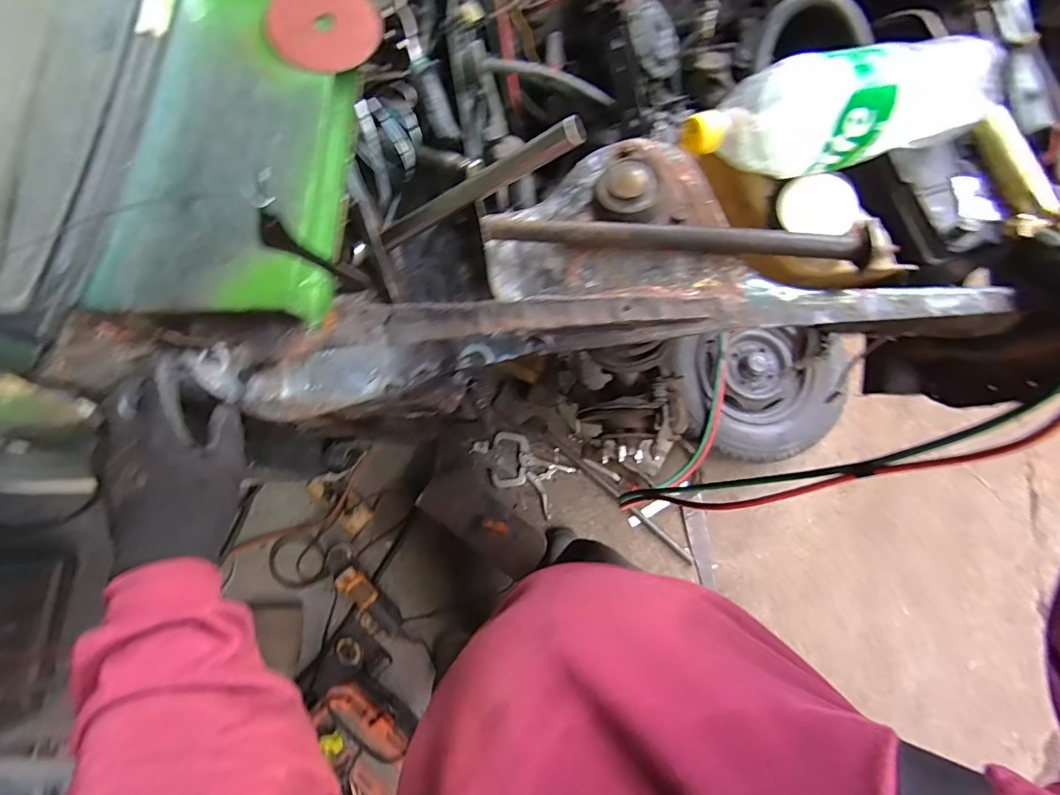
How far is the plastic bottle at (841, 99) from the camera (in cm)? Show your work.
Edge pixels: (681, 136), (1000, 82)
True size: about 29.7 cm
Apparent size = sqrt((1000 - 681)^2 + (136 - 82)^2) = 324 px
Focal length: about 490 px
Distance from the camera = focal length * true size / apparent size = 490 * 29.7 / 324 = 44.9 cm
